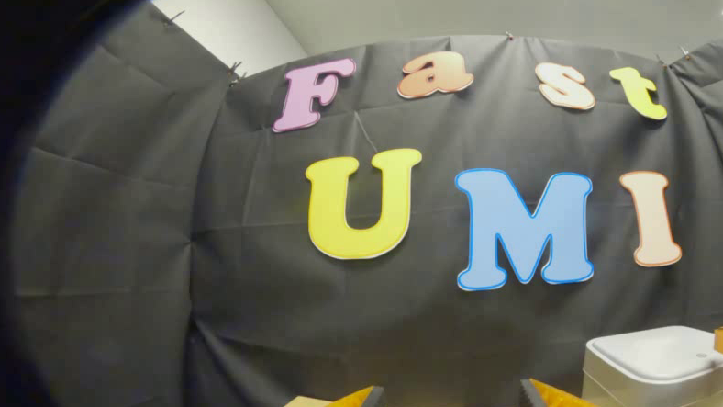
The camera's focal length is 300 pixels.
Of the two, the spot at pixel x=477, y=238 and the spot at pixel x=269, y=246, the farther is the spot at pixel x=269, y=246.
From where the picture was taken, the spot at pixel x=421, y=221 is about 0.68 m away.
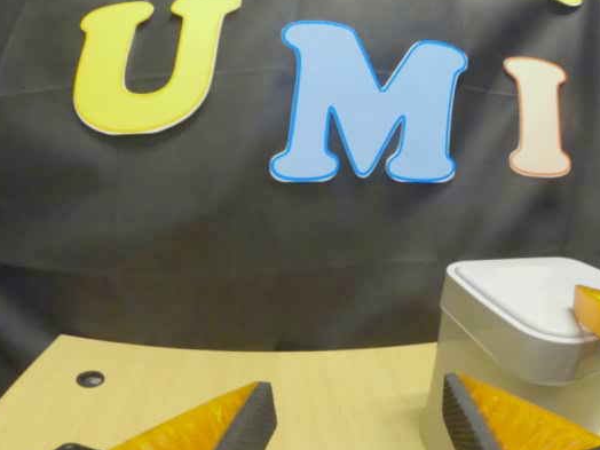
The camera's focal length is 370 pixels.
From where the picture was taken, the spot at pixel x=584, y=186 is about 0.62 m away.
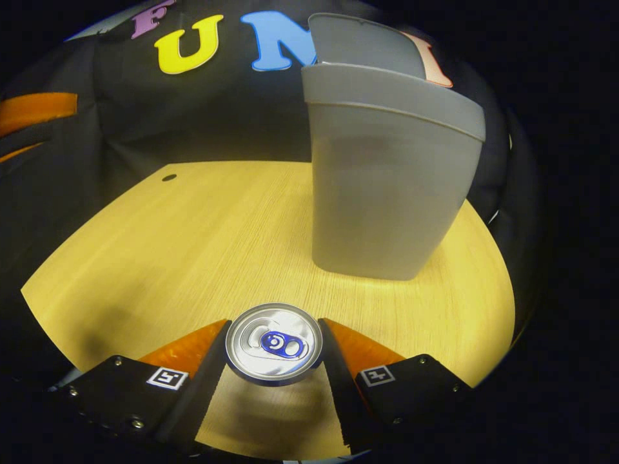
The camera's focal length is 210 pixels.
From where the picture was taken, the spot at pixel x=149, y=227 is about 0.36 m away.
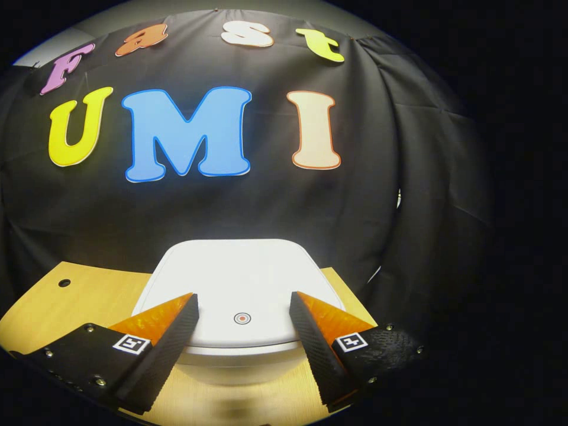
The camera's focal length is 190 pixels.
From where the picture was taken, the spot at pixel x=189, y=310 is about 0.11 m away.
